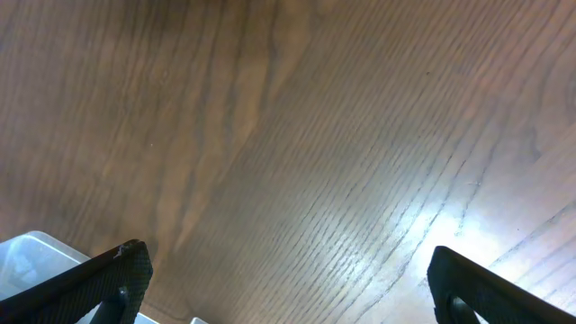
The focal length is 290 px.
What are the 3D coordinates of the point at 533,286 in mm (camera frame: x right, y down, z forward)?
(190, 97, 222)

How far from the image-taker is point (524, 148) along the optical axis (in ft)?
0.649

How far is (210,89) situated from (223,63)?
0.069 ft

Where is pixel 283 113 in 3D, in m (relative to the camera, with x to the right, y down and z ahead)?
(-0.001, -0.034, 0.209)

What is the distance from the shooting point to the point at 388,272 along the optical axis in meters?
0.231

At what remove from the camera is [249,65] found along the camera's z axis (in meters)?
0.203

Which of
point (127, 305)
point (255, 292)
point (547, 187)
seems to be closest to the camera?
point (127, 305)

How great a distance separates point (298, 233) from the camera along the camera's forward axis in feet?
0.758

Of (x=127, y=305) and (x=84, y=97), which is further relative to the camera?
(x=84, y=97)

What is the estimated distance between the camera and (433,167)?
20.7cm

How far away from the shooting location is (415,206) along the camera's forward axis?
21.6cm

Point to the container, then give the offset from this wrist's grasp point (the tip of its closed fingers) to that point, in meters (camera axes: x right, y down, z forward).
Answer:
[26,256], offset (-0.235, 0.053, 0.168)

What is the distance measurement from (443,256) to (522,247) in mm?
185

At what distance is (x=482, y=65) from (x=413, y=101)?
4.7cm

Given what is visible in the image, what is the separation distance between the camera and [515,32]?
0.181m

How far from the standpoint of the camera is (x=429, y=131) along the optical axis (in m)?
0.201

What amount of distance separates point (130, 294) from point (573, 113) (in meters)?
0.266

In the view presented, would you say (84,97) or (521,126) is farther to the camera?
(84,97)
